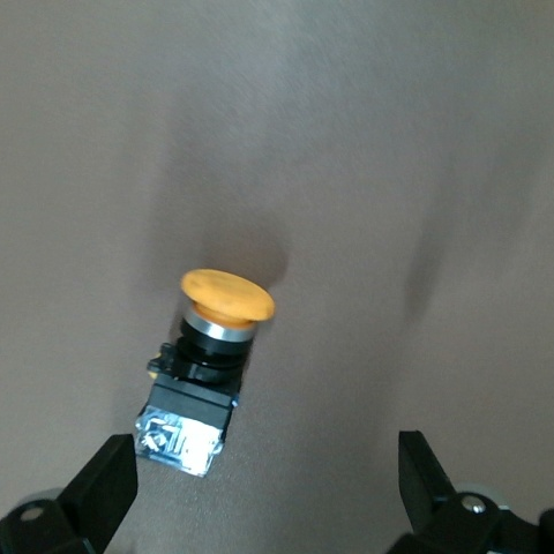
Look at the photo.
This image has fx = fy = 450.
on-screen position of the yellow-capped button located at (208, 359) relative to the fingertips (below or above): above
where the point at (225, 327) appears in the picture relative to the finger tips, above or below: above
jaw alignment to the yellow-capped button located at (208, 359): 2.3 centimetres to the left, then 2.7 centimetres up
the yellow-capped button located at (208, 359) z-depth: 17.3 centimetres
